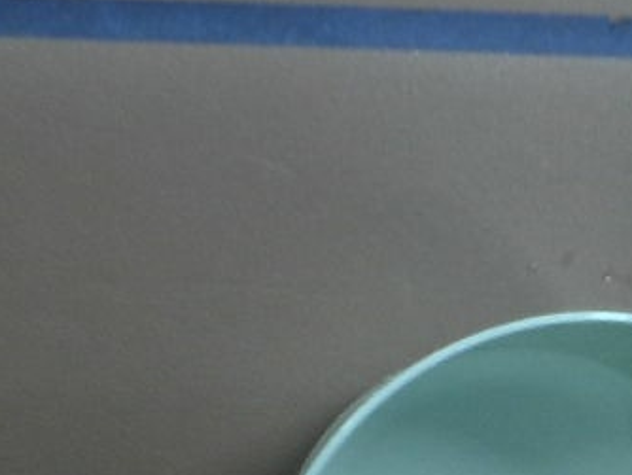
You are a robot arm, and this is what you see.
> Depth to pixel (46, 228), please. Use millimeters. A rough figure will do.
approximately 182 millimeters
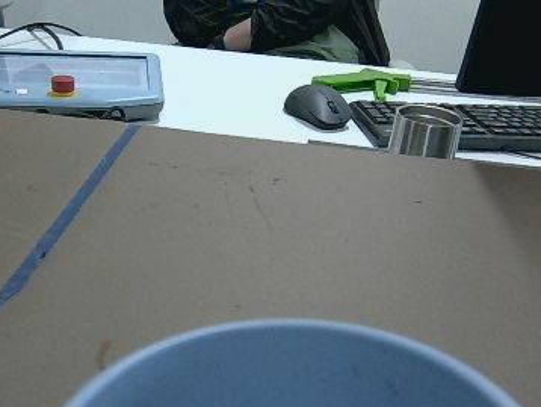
> Depth to pixel (188, 236), please. Use millimeters. A rough figure will do.
approximately 421 millimeters
